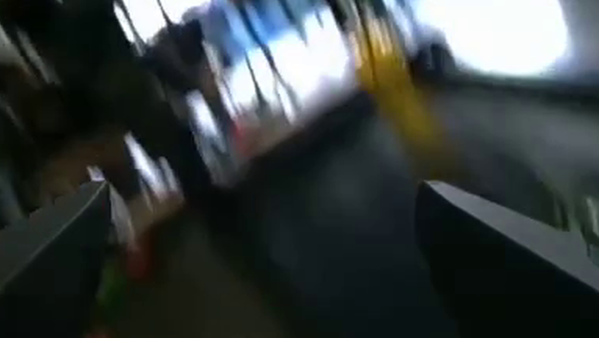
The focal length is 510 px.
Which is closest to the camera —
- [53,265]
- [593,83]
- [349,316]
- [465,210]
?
[53,265]

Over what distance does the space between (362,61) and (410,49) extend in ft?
0.255

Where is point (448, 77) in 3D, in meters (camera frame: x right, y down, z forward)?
(0.191, -0.120, 0.684)

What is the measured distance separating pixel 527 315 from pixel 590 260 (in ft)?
0.039

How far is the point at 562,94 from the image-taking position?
1.690 feet

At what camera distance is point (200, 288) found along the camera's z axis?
54.2cm

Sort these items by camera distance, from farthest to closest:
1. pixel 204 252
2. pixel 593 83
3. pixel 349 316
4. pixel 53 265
pixel 204 252
pixel 593 83
pixel 349 316
pixel 53 265

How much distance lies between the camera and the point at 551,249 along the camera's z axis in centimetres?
8.0

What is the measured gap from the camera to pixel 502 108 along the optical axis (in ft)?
1.788

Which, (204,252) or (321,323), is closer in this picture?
(321,323)

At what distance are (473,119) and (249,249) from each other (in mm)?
274

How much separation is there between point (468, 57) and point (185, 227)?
45.0 cm

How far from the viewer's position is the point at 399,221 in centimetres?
47.3

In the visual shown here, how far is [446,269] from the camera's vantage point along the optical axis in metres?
0.102

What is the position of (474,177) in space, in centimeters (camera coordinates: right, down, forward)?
(15.1, 0.6, 47.3)

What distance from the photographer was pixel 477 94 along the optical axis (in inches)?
23.56

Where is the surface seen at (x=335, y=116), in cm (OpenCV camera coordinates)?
(5.1, -7.9, 76.8)

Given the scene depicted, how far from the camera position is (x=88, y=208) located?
3.43 inches

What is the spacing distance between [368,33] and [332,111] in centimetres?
13.6

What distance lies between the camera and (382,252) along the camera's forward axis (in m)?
0.450

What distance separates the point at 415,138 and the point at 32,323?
548mm
